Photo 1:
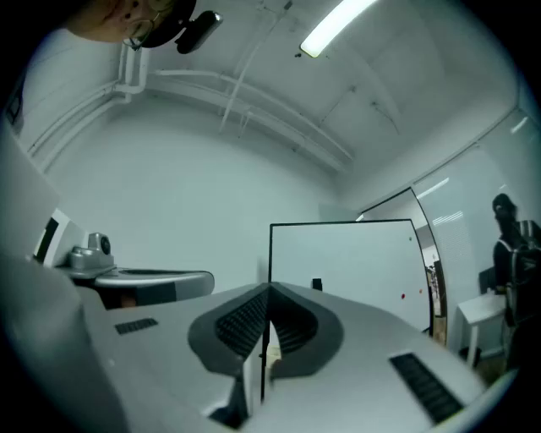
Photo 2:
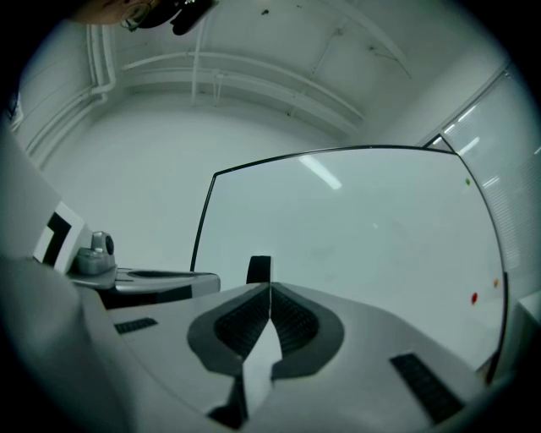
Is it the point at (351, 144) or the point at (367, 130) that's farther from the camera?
the point at (351, 144)

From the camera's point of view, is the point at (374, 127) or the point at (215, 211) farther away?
the point at (374, 127)

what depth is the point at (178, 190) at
71.2 cm

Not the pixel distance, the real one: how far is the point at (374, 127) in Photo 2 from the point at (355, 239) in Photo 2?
223.1 cm

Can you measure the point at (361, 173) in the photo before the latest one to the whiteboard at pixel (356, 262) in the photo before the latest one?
212.8 cm

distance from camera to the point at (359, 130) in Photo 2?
162.2 cm

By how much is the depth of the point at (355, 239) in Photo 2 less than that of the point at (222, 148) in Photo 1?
103.9 cm

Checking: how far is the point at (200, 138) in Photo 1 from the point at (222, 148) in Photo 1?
28.0 cm

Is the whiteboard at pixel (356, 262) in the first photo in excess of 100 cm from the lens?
nope

